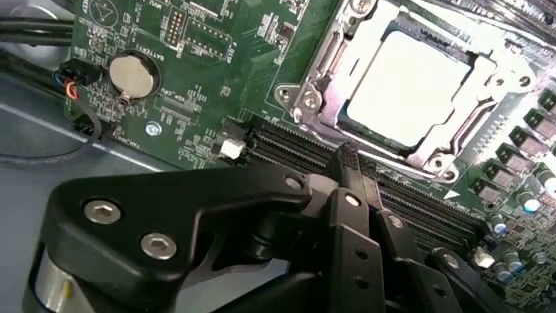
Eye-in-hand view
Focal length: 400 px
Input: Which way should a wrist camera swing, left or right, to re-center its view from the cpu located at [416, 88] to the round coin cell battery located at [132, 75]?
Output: left
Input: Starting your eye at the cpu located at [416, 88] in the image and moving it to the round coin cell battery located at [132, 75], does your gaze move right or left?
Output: left
